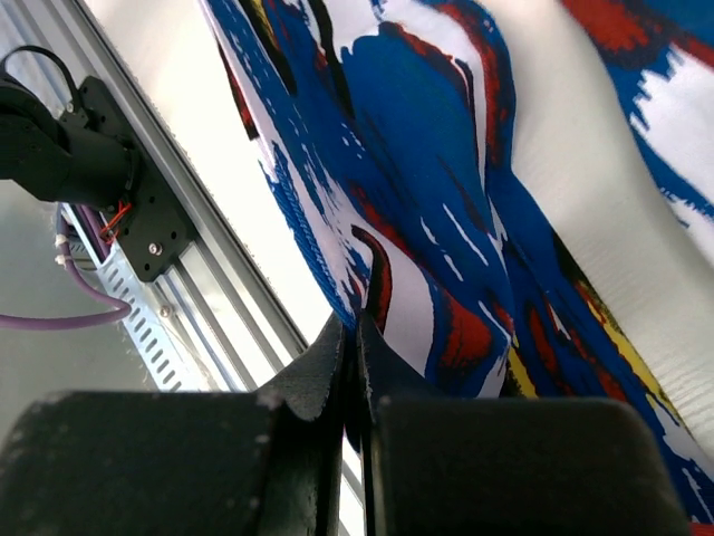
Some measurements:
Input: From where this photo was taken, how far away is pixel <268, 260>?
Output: Approx. 32 cm.
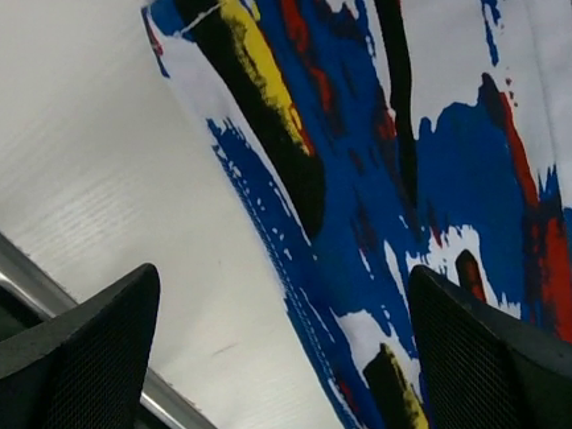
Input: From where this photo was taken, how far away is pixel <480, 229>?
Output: Approx. 24 cm.
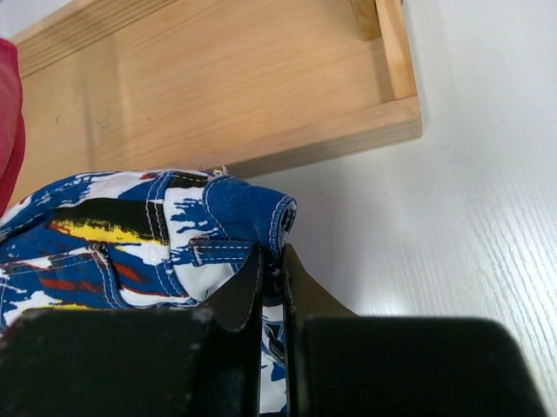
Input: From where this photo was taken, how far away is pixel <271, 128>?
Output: Approx. 32 cm.
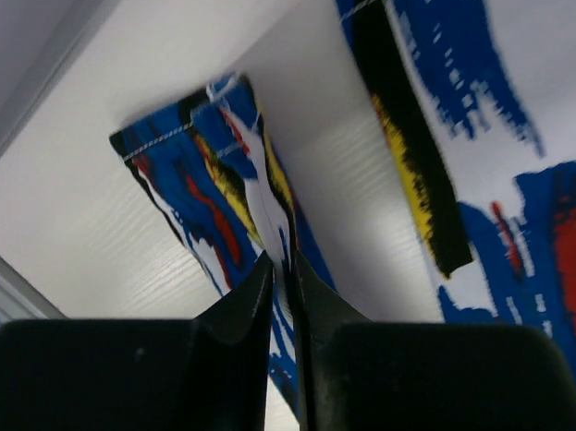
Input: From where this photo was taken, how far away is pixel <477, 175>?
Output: Approx. 17 cm.
